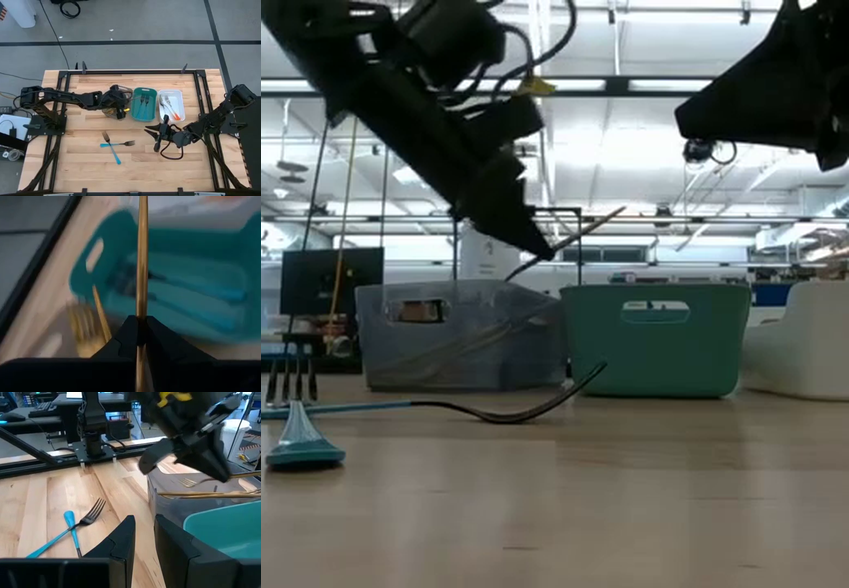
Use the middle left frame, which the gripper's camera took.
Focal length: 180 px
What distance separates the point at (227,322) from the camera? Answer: Roughly 19.7 cm.
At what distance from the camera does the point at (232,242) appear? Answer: Roughly 20.8 cm.
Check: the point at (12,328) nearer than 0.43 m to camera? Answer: Yes.
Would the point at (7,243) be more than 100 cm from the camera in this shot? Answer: Yes.
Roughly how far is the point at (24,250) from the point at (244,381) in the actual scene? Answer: Roughly 229.3 cm.
